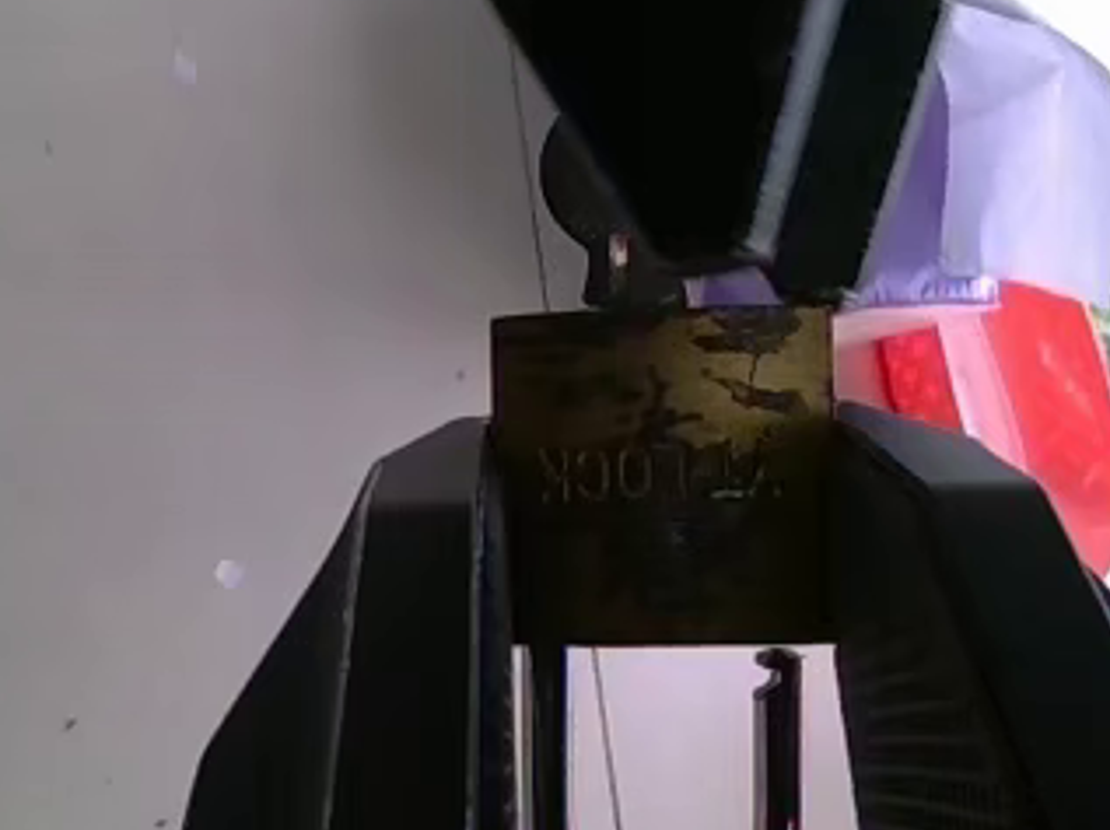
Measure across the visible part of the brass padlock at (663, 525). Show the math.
True size ~ 2.3 cm
Opposite edges: (663, 313), (663, 642)
Size in the image = 642 - 313 = 329 px
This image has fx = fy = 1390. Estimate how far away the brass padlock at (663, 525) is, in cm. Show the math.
Distance = focal length * true size / size in the image = 1390 * 2.3 / 329 = 9.7 cm
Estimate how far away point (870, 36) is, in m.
0.07
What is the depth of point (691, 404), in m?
0.10
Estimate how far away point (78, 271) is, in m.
0.25
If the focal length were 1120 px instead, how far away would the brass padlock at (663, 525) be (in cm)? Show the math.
Distance = focal length * true size / size in the image = 1120 * 2.3 / 329 = 7.8 cm
